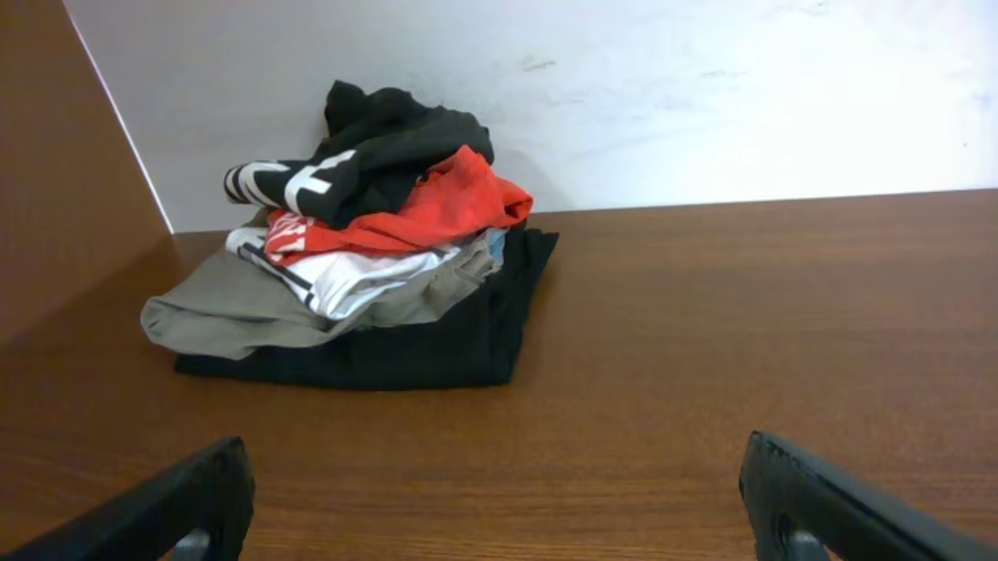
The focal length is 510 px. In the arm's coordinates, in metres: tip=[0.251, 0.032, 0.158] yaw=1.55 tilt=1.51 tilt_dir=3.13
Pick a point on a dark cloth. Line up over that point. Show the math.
Dark cloth: pixel (393, 134)
Spot straight below the gripper: below the picture
Error right in the picture ~ -0.094 m
Error up in the picture ~ 0.366 m
Picture right, in the arm's axes = (cos(yaw), sin(yaw)) = (cos(1.55), sin(1.55)) = (0.021, 1.000)
Picture up, in the arm's axes = (-sin(yaw), cos(yaw)) = (-1.000, 0.021)
Move = error right * picture right + error up * picture up = -0.094 * (0.021, 1.000) + 0.366 * (-1.000, 0.021) = (-0.368, -0.086) m
Goal = tip + move = (0.251, 0.032) + (-0.368, -0.086) = (-0.117, -0.054) m
Distance to move = sqrt((-0.368)**2 + (-0.086)**2) = 0.378 m
Lined up before the move (within 0.02 m)? 0.378 >= 0.02, so no
